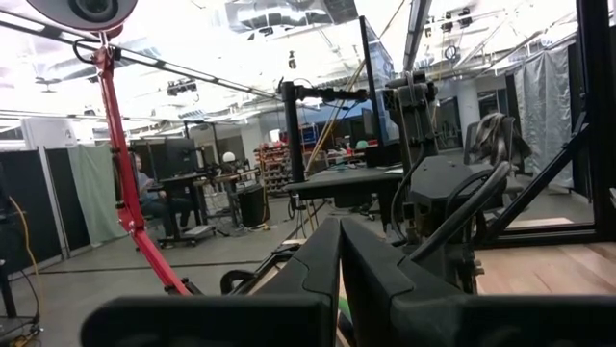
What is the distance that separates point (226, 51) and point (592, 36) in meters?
4.454

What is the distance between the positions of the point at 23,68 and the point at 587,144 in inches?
212.50

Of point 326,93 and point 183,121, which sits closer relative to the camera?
point 326,93

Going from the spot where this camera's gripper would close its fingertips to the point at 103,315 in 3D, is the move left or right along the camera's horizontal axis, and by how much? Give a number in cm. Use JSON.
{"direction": "left", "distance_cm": 3.4}

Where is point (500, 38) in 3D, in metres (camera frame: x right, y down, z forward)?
(2.799, -2.044, 4.558)

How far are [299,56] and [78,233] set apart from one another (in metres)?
4.052

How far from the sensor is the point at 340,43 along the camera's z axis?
454.7cm

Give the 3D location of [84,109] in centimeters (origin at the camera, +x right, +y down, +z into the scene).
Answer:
(-342.8, -101.5, 466.7)

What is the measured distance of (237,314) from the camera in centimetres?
3.5

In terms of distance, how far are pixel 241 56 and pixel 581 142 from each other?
4.610 meters

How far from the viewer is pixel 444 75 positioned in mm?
4619

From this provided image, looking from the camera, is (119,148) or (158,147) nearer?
(119,148)

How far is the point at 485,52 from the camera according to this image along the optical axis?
15.393 ft

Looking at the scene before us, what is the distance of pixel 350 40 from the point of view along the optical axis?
449.6cm

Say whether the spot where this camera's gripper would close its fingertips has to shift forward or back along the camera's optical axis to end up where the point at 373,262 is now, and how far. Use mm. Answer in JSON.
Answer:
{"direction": "back", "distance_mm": 38}

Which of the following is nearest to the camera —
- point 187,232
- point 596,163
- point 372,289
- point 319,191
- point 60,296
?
point 372,289

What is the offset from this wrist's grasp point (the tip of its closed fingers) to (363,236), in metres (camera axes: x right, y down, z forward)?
(0.005, -0.002, -0.022)

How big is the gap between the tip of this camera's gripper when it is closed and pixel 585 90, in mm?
738

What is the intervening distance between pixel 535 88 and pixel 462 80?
1.313 meters

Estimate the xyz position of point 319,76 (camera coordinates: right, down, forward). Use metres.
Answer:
(0.131, -1.557, 4.862)

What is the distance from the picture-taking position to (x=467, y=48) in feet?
15.298

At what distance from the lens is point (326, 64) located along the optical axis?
479.5 centimetres

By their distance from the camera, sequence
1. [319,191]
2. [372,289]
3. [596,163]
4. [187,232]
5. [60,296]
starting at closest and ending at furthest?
[372,289] → [596,163] → [319,191] → [60,296] → [187,232]

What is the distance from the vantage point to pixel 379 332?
0.064 metres

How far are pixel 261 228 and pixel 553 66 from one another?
13.204ft

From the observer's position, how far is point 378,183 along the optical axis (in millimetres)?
1110
